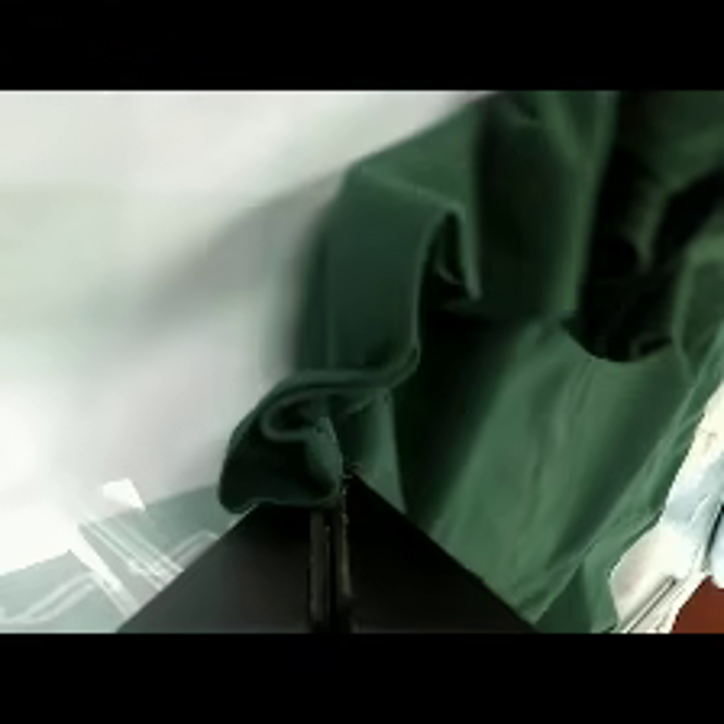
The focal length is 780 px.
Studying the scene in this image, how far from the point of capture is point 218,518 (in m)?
0.222

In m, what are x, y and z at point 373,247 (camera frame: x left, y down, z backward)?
(-0.009, -0.034, -0.206)

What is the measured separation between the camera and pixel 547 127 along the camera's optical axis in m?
0.231

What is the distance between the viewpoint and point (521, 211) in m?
0.237

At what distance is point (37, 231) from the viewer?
0.147 meters

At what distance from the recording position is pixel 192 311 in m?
0.185

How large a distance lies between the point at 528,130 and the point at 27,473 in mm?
169

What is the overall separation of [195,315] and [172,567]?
0.075 metres

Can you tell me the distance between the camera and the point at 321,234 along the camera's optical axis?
0.208m

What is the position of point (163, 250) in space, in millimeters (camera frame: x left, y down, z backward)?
(38, -27, -171)

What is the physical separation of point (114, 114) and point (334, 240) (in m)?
0.075

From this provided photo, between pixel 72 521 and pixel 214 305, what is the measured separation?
61 millimetres

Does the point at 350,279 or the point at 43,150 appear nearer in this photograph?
the point at 43,150

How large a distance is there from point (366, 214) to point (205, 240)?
4.9cm

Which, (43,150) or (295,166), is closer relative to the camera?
(43,150)

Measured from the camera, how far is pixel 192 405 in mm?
197

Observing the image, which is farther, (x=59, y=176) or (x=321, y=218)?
(x=321, y=218)

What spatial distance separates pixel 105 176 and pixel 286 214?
53mm

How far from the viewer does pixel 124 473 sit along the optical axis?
0.189 metres

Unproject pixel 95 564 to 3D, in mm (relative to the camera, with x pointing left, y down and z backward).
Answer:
(60, 47, -193)

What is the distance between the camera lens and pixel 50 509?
0.579 ft
